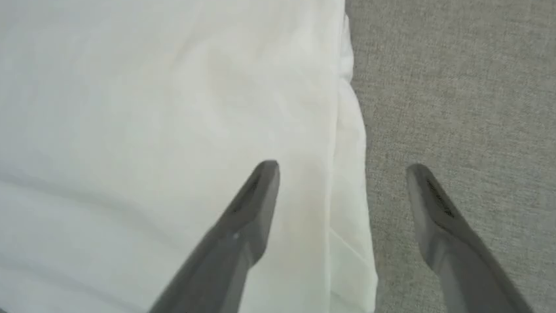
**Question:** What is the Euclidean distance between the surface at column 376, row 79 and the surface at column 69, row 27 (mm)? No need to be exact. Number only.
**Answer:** 155

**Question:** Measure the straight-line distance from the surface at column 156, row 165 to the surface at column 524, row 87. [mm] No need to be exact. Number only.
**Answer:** 163

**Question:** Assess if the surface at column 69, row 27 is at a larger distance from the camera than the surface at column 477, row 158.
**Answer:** yes

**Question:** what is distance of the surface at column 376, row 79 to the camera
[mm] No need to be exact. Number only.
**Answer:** 137

